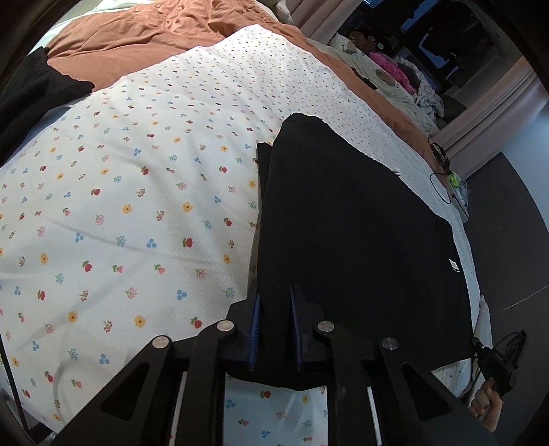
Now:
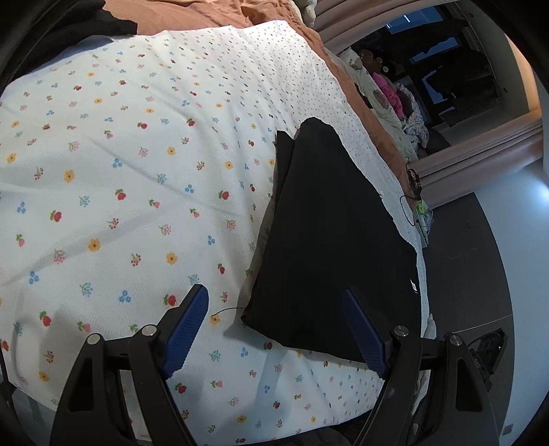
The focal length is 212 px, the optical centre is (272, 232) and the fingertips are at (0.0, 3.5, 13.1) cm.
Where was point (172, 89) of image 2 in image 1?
[124, 140]
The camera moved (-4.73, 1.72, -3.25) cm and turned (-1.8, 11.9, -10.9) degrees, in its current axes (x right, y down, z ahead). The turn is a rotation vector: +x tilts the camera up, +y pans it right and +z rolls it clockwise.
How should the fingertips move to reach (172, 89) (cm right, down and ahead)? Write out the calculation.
In image 1: (124, 140)
Lens distortion: too large to triangulate
Estimated depth ≈ 14.7 cm
Right of the camera ≈ -9.3 cm
Down from the camera ≈ -13.2 cm
From the fingertips = (right, down, depth) - fingertips = (-9.3, -13.2, 14.7) - (0.0, 3.5, 13.1) = (-9.3, -16.7, 1.6) cm
Between the fingers? no
